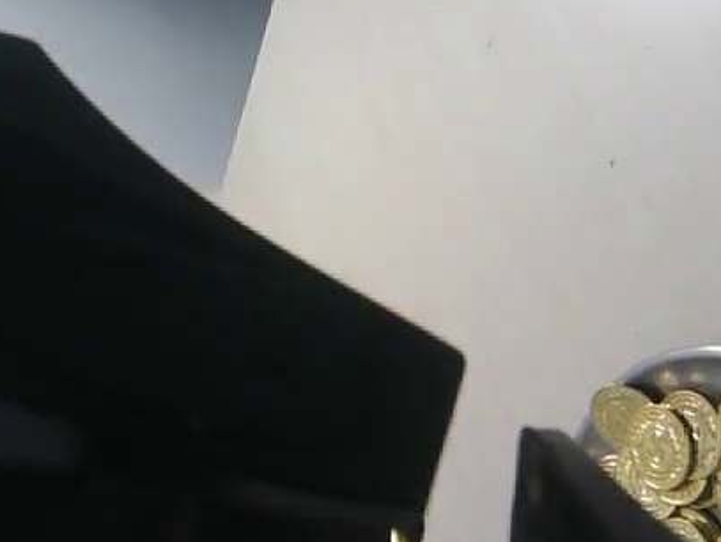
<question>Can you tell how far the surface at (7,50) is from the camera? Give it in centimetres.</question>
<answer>10.2 centimetres</answer>
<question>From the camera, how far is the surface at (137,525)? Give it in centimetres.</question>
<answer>9.1 centimetres</answer>
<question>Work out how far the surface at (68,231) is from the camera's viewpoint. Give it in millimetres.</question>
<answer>102 millimetres</answer>
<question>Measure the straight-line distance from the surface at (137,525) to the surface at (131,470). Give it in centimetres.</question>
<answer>0.9 centimetres</answer>
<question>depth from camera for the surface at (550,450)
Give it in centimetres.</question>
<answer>10.8 centimetres</answer>
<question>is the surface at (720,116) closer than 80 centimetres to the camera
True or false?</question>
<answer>True</answer>
